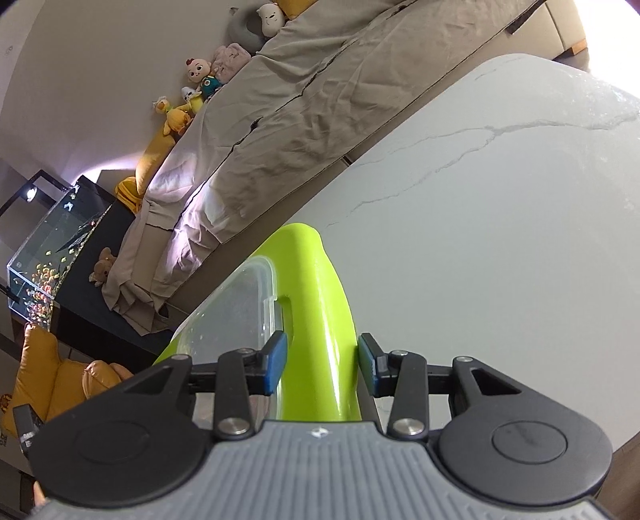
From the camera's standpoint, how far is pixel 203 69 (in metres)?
1.261

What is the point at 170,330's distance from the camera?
147.9 centimetres

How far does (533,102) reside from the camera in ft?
0.995

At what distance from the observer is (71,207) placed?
148.5cm

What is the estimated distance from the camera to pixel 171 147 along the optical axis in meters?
1.458

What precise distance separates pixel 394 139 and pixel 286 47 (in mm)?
1055

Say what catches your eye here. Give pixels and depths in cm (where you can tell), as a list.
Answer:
- crumpled beige cover (304, 104): 100.2 cm
- glass fish tank (52, 256)
- yellow cushion (48, 372)

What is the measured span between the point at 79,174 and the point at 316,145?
1868 mm

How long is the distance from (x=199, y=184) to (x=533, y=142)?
5.297 feet

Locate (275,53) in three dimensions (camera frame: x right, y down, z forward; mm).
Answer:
(-210, -1027, 1148)

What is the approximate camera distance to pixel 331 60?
102.1 cm

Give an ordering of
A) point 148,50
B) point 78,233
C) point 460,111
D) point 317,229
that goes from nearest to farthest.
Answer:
1. point 460,111
2. point 317,229
3. point 148,50
4. point 78,233

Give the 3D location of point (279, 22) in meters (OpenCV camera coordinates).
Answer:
(-0.197, -1.215, 1.092)

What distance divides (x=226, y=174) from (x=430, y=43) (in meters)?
0.911

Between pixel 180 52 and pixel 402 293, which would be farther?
pixel 180 52

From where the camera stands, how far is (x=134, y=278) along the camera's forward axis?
4.110 feet

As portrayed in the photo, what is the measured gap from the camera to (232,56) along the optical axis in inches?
48.35
